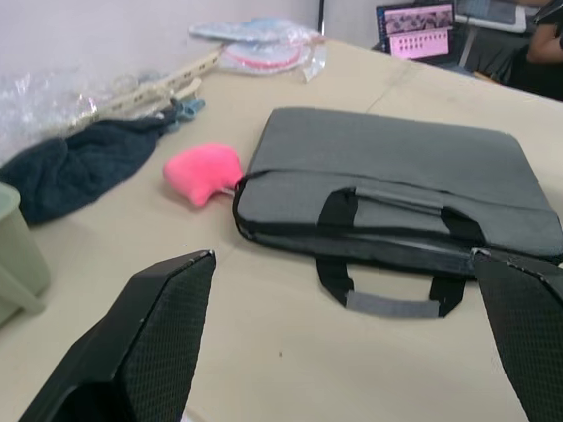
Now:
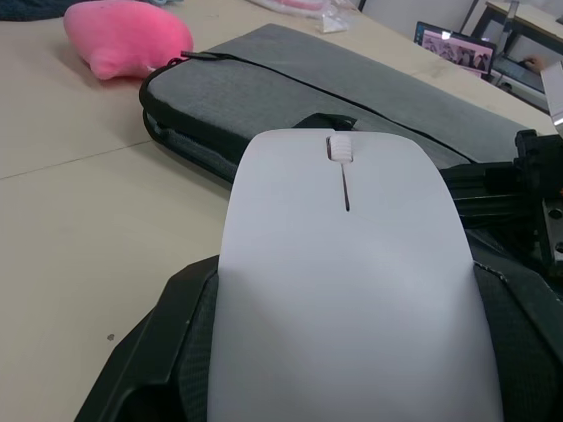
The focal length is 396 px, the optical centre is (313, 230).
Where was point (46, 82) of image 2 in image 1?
[170, 219]
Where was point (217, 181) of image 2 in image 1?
[292, 255]
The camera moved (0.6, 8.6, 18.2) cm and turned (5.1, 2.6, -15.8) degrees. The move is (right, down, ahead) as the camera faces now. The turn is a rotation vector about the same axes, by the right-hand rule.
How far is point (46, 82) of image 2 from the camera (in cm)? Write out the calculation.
Match in image 1: (170, 219)
Lens distortion: small
With the camera's turn undone = (170, 219) rotated by (-5.1, -2.6, 15.8) degrees = (154, 212)
Disparity in y = 212 - 82 = 130 px
Pixels from centre = 212 - 230 = -18 px
Depth = (focal length × move down - pixels from centre × move ahead) / disparity = (396 × 8.6 - (-18) × 18.2) / 130 = (3405.6 - (-327.6)) / 130 = 3733.2 / 130 = 28.7 cm
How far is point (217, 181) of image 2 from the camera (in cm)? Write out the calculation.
Match in image 1: (292, 255)
Lens distortion: small
With the camera's turn undone = (292, 255) rotated by (-5.1, -2.6, 15.8) degrees = (263, 281)
Disparity in y = 281 - 181 = 100 px
Pixels from centre = 281 - 230 = 51 px
Depth = (focal length × move down - pixels from centre × move ahead) / disparity = (396 × 8.6 - 51 × 18.2) / 100 = (3405.6 - 928.2) / 100 = 2477.4 / 100 = 24.8 cm
